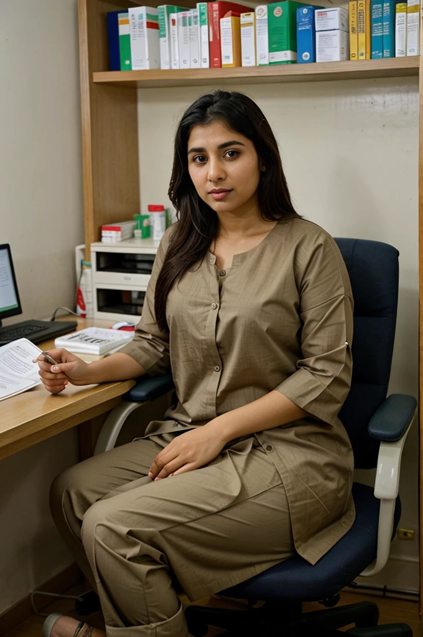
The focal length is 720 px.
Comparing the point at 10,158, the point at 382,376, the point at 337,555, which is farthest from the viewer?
the point at 10,158

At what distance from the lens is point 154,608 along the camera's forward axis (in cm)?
143

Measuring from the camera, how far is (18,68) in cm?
218

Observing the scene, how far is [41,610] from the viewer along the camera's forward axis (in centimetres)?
227

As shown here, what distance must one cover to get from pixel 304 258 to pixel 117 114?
1.13m

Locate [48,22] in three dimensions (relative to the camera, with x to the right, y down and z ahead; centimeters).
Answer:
(-51, -94, 227)

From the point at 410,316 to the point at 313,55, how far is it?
2.78ft

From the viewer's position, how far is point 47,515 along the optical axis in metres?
2.33

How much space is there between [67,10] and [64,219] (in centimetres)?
68

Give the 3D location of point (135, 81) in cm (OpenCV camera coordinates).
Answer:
(-26, -79, 241)

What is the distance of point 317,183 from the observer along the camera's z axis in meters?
2.35

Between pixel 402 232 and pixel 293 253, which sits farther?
pixel 402 232

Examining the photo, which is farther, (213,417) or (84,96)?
(84,96)

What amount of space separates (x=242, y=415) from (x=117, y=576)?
1.45 feet

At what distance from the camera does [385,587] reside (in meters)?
2.35

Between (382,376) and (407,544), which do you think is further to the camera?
(407,544)

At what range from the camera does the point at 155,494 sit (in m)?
1.50

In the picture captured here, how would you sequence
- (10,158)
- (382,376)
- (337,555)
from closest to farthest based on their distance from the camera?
(337,555) < (382,376) < (10,158)

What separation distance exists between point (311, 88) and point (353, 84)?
0.45 ft

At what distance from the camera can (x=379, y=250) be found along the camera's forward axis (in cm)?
186

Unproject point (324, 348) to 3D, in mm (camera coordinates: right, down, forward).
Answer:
(258, 67, 1643)

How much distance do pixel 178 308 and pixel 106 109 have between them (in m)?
0.97

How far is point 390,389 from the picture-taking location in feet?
7.71
